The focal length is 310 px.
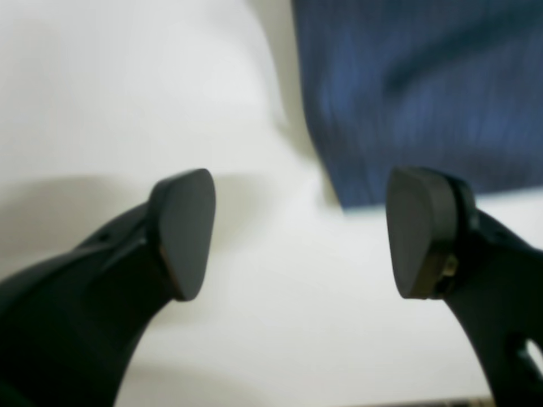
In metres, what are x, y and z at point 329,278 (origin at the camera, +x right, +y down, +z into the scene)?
(0.035, 0.045, 0.179)

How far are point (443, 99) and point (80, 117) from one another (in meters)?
0.188

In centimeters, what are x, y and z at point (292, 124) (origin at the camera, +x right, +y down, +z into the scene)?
(1.2, -4.2, 16.2)

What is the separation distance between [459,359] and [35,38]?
30.0 centimetres

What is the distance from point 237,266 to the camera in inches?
7.20

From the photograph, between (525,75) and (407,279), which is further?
(525,75)

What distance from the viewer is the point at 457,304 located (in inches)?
2.97

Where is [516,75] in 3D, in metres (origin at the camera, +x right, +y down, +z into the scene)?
(0.122, -0.064, 0.139)

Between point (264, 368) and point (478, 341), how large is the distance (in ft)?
0.510

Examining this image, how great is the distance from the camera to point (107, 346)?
0.238 ft

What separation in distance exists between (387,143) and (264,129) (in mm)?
65

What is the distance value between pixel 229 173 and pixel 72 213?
0.092 m

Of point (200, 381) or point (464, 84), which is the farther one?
point (200, 381)

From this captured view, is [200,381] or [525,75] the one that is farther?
[200,381]

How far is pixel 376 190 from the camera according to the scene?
163mm

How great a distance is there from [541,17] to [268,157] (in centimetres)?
14.7

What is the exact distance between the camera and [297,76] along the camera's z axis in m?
0.157

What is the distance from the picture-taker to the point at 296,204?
171 millimetres

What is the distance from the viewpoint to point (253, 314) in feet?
0.622

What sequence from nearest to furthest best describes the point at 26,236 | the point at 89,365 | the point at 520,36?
the point at 89,365 → the point at 520,36 → the point at 26,236

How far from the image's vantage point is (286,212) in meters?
0.173

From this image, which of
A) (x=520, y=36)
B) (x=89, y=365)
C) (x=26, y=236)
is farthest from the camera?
(x=26, y=236)

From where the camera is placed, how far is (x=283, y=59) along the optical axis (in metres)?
0.155
